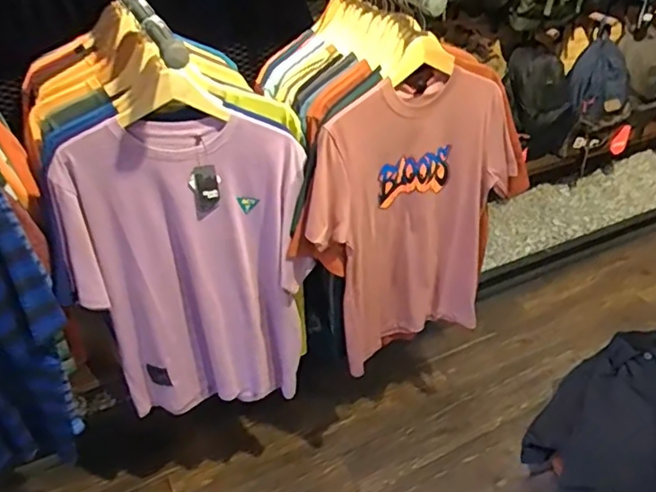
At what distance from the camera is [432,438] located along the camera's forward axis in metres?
1.731

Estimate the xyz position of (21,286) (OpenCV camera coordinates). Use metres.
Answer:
(-0.537, 0.072, 1.064)

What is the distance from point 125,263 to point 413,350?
1083 mm

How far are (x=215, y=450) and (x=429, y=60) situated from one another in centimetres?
131.5

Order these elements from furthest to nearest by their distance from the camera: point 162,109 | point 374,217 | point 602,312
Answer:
point 602,312, point 374,217, point 162,109

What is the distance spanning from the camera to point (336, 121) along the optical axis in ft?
3.577

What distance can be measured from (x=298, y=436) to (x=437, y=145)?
40.01 inches

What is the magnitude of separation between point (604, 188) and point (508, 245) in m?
0.637

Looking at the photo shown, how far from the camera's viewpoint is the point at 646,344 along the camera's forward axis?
1.167 m

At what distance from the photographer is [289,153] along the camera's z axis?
3.585ft

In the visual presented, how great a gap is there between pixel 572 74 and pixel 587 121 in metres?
0.188

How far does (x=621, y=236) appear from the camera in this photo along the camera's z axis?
2.318 metres

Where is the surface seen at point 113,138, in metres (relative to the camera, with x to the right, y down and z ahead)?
(-0.390, -0.196, 1.095)

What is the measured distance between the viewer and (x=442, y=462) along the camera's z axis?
5.477 ft

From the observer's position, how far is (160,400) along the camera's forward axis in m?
1.420

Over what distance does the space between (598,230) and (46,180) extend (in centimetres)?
207.1

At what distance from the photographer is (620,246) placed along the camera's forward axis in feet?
7.452

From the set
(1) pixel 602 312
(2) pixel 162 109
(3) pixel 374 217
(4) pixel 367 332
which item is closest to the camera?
(2) pixel 162 109

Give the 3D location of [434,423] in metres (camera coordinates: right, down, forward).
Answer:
(0.330, 0.547, 1.775)

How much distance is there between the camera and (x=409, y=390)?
1875 millimetres

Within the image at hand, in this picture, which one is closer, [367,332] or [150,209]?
[150,209]

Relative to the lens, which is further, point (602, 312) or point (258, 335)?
point (602, 312)

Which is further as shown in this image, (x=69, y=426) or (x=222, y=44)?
(x=222, y=44)
